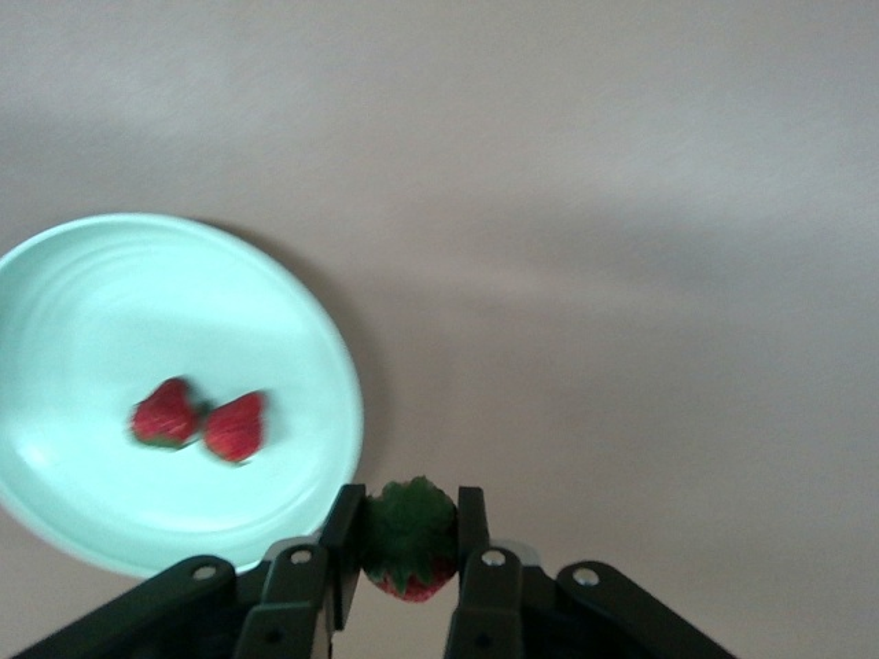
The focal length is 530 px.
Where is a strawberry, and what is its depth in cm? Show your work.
Pixel: (409, 538)
Edge pixels: (407, 482), (407, 600)
Span in the image = 600 - 482 = 118 px
Real span ≈ 3.2 cm
Depth = focal length * real span / span in the image = 530 * 3.2 / 118 = 14.4 cm
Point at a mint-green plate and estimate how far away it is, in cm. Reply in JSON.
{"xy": [83, 261], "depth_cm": 25.7}
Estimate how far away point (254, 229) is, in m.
0.265
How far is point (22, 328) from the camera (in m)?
0.266
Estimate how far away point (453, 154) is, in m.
0.258
